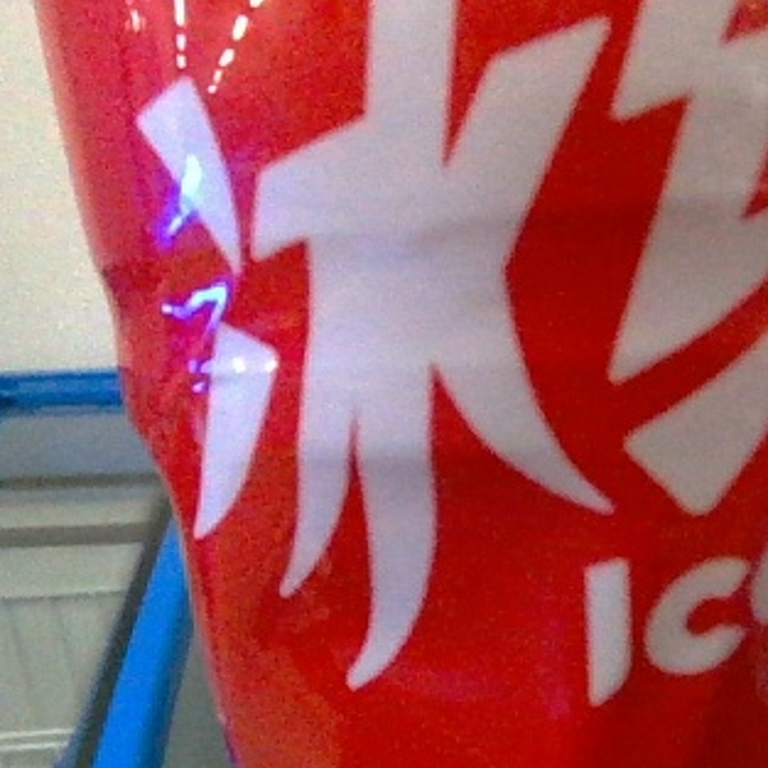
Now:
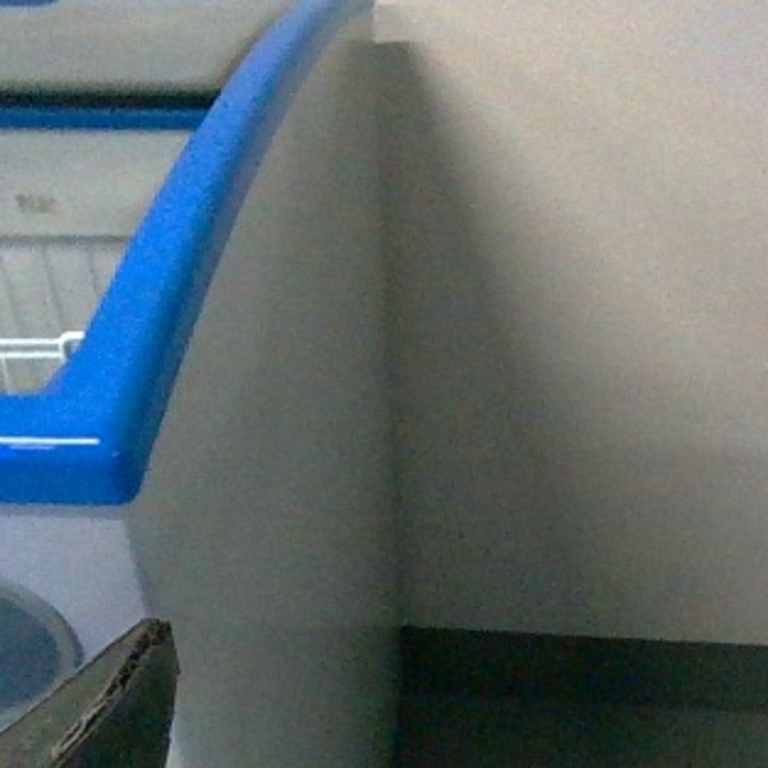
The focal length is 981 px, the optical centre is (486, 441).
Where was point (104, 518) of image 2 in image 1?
out of view
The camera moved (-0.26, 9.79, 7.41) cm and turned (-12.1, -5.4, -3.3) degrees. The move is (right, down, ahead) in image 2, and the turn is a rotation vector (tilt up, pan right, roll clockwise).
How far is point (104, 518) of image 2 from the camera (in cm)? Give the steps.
Match in image 1: out of view, so can't triangulate
Depth ≈ 32.7 cm
